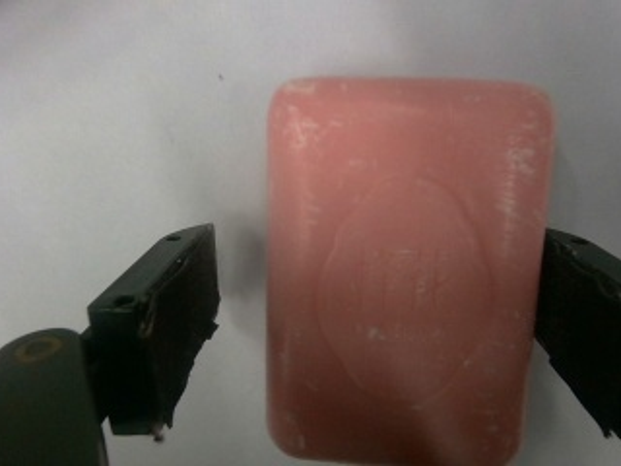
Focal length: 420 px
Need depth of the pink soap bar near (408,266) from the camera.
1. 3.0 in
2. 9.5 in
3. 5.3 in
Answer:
1
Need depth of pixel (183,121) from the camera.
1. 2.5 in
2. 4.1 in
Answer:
2
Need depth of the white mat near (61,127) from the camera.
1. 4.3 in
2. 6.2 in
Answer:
1
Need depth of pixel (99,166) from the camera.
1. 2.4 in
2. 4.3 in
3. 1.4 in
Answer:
2
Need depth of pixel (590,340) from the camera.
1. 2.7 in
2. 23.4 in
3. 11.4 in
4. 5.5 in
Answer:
1
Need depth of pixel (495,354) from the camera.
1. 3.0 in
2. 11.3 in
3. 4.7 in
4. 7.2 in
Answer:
1
